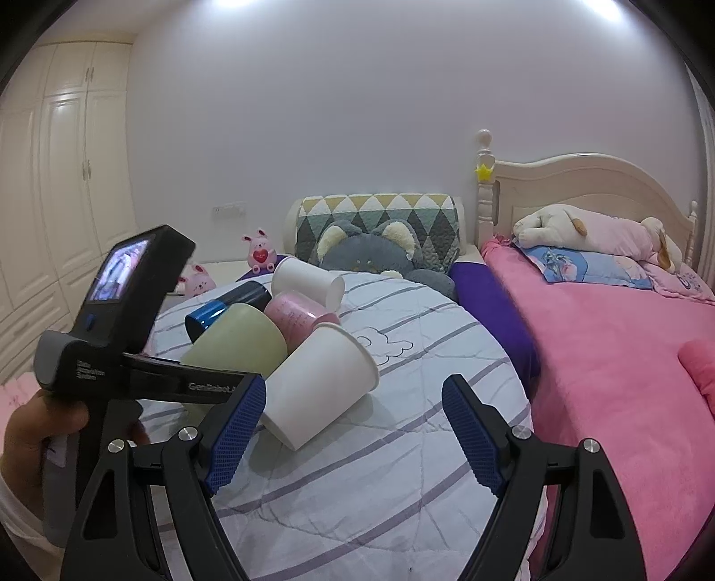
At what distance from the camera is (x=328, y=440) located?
0.194m

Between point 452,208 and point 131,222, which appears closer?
point 452,208

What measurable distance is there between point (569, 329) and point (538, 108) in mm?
1007

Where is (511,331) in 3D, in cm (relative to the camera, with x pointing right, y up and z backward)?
(35.5, -5.7, -54.4)

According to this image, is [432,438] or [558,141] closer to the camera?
[432,438]

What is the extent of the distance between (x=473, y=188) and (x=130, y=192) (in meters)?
2.193

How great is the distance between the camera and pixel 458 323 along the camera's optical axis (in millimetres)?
328

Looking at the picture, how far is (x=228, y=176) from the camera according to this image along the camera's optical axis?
1237 millimetres

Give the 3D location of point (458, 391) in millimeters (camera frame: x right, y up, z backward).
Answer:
(41, -33, -99)

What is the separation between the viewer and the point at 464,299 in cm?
72.1

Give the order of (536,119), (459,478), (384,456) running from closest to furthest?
(459,478) < (384,456) < (536,119)

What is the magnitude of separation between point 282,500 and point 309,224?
106.2cm

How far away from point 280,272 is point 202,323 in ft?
0.450

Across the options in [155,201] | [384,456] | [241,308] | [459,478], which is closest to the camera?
[459,478]

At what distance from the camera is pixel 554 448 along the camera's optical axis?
0.203ft

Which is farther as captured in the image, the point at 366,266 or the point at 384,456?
the point at 366,266

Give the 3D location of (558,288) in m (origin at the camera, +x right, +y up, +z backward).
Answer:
(0.640, 0.056, -0.682)

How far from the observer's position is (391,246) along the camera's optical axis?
3.066 ft

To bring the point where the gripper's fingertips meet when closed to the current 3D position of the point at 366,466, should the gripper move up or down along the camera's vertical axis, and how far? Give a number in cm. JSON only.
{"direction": "down", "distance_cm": 7.6}

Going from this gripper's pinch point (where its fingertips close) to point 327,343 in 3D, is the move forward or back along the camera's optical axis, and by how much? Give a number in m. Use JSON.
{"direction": "forward", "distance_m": 0.075}

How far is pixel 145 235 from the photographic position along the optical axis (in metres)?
0.129

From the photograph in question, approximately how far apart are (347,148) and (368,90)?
0.295 metres

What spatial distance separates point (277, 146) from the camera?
1119 millimetres

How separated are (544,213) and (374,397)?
3.639 feet

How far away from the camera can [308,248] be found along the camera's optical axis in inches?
43.15

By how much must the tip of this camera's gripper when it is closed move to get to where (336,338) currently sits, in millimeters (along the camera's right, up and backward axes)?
(-13, 12, -77)

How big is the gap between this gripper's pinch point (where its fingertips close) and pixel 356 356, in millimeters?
72
